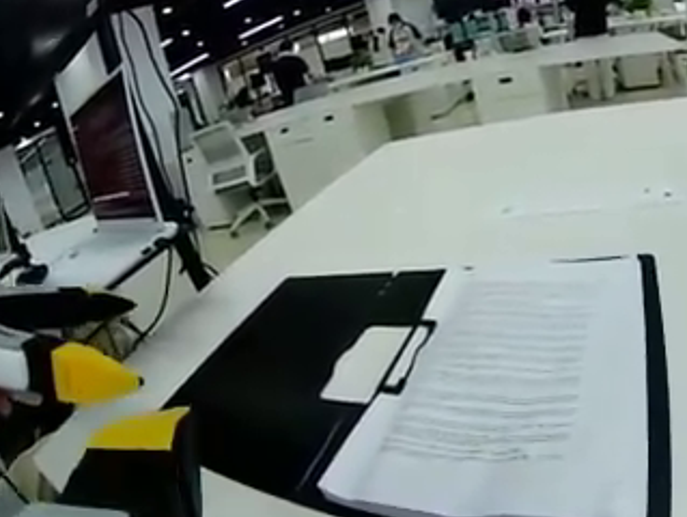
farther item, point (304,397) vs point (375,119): point (375,119)
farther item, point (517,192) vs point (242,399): point (517,192)
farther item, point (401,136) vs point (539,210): point (401,136)
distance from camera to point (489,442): 28 cm
